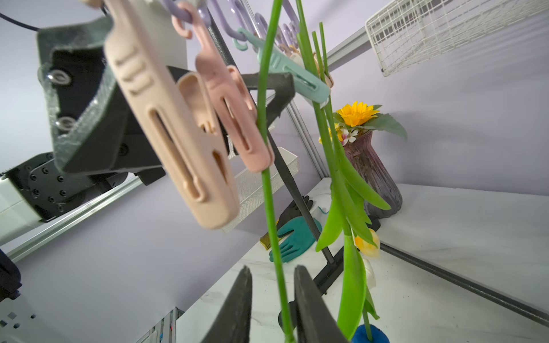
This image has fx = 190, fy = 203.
1. Would you say the claw sits to the left of the flower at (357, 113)?
yes
2. Based on this photo, does the end effector appear right of the purple vase?
no
